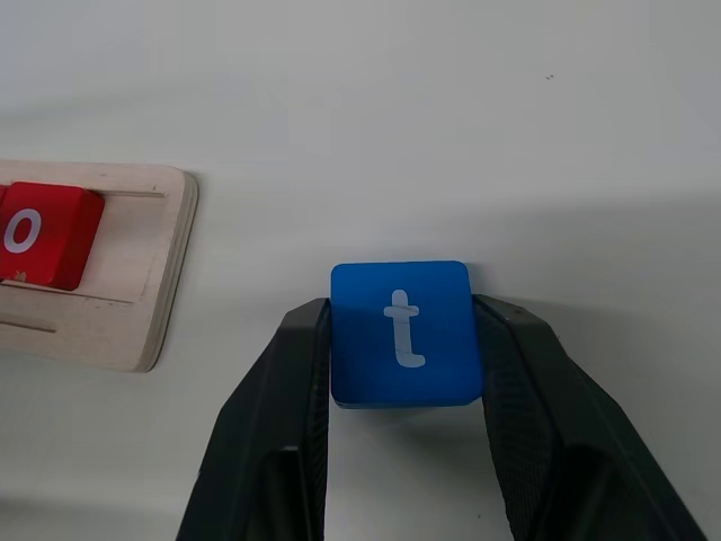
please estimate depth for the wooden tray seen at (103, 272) Around 13.2cm
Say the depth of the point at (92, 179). Around 14.0cm
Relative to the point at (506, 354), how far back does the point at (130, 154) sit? Around 6.7cm
